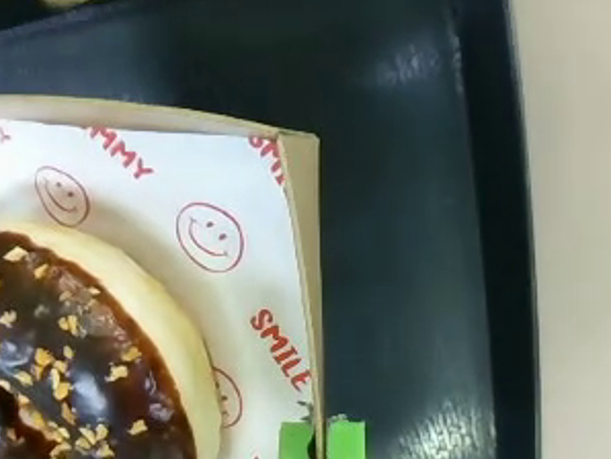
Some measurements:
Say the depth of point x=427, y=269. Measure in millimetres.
334 millimetres
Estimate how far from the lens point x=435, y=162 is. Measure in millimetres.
316 millimetres
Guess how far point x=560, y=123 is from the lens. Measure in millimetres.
312 millimetres
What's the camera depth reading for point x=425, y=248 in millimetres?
330 millimetres
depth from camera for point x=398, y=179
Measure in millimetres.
319 millimetres
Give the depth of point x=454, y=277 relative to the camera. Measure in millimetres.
334 millimetres
